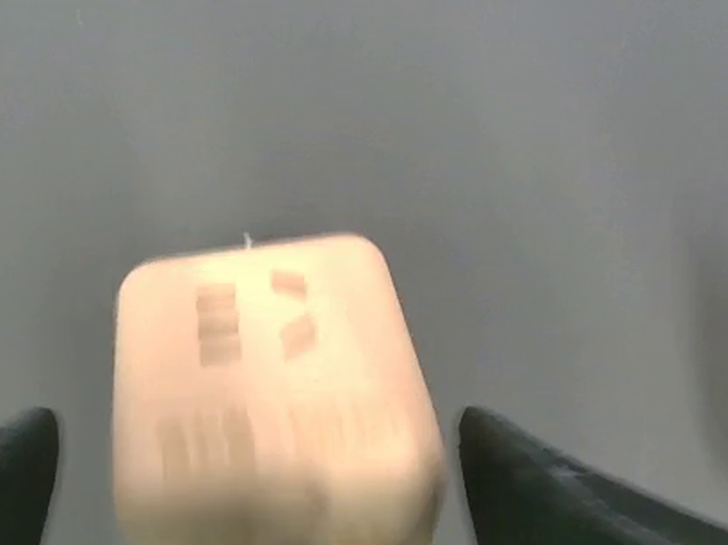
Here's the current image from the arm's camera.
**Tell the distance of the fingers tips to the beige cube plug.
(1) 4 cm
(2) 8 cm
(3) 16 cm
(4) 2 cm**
1

